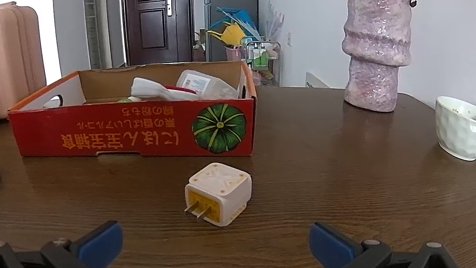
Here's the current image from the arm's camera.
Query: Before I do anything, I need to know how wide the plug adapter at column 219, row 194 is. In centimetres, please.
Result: 5.3 centimetres.
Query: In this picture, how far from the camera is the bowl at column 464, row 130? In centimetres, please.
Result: 28.2 centimetres.
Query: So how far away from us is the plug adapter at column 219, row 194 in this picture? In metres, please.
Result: 0.214 metres.
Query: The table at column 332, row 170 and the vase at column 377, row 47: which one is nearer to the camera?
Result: The table.
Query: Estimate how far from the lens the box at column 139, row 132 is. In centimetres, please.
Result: 31.3 centimetres.
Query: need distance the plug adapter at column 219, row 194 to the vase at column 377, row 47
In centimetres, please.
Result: 38.9 centimetres.
